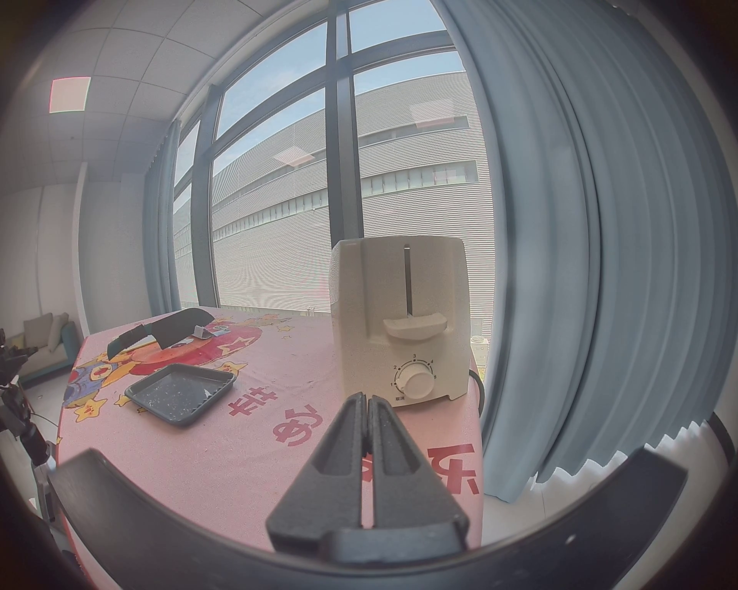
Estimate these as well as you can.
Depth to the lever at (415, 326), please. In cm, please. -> 15.2cm
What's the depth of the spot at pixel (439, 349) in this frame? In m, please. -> 0.167m
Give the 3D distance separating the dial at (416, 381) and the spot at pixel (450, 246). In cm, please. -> 11.9cm
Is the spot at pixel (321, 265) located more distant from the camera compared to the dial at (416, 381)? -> yes
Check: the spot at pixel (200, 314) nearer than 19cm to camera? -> no
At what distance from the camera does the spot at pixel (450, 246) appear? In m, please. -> 0.166m
